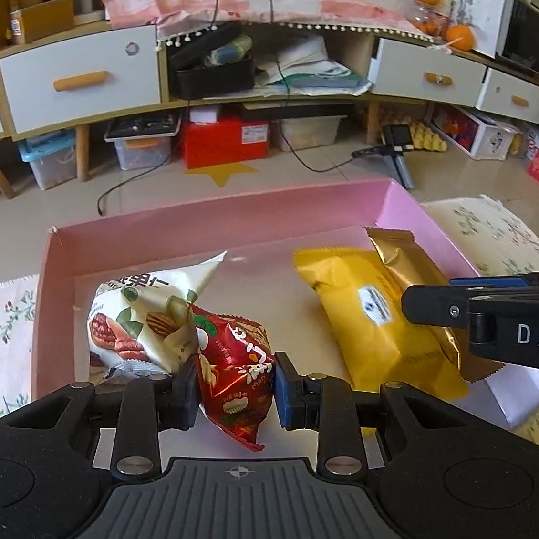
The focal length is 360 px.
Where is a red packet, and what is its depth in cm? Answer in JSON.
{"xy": [235, 360], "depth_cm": 12.8}
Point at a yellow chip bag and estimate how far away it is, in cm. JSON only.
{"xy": [383, 347], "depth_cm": 15.9}
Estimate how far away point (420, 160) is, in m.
1.030
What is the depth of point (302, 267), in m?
0.206
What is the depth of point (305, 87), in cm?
79.3
